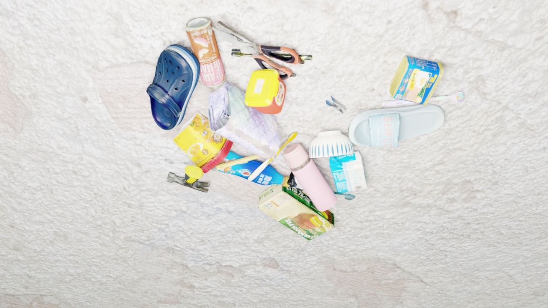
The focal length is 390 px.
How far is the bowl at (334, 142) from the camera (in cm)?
102.6
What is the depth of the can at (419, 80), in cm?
90.2
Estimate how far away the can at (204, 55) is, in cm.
87.7
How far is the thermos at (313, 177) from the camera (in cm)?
108.8
